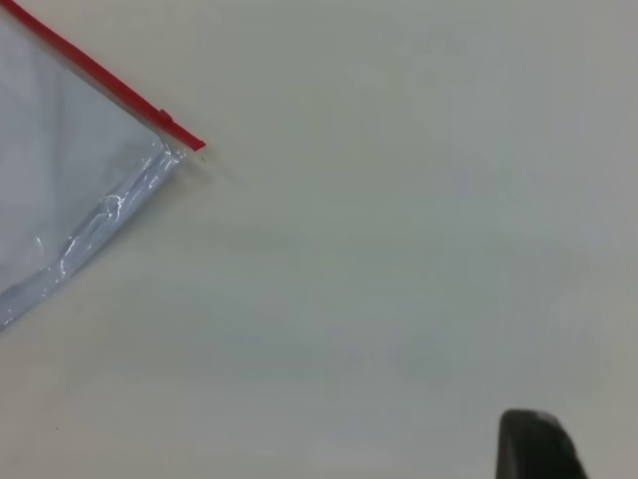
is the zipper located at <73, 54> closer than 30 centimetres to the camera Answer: Nope.
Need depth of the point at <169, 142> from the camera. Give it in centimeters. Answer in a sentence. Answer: In camera coordinates, the point at <169, 142> has a depth of 60.2 centimetres.
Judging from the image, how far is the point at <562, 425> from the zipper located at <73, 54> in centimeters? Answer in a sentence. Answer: The real-world distance between the point at <562, 425> and the zipper located at <73, 54> is approximately 45.1 centimetres.
